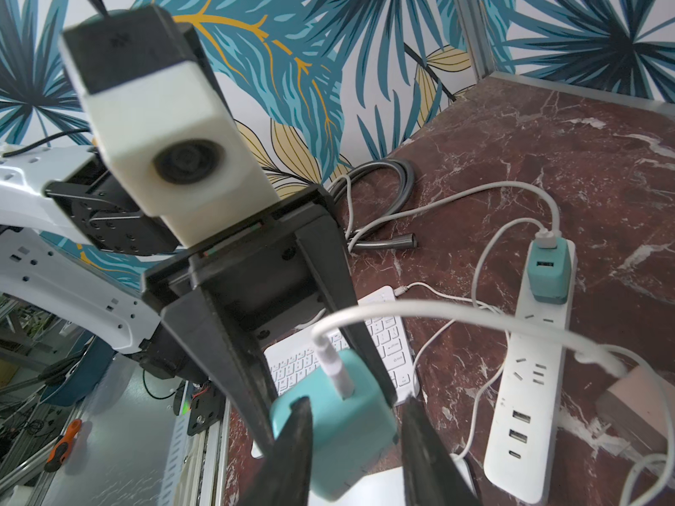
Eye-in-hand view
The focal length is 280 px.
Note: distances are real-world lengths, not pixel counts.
[INFO] distance from point (90,188) to point (620,138): 0.55 m
[INFO] estimated depth of point (515,228): 0.35 m
[INFO] lens-to-point (620,138) distance: 0.33 m
[INFO] point (144,459) depth: 0.52 m
[INFO] point (50,301) depth estimate: 0.36 m
[INFO] camera range to point (159,47): 0.08 m
[INFO] nearer the camera, point (274,480) or point (90,188): point (274,480)
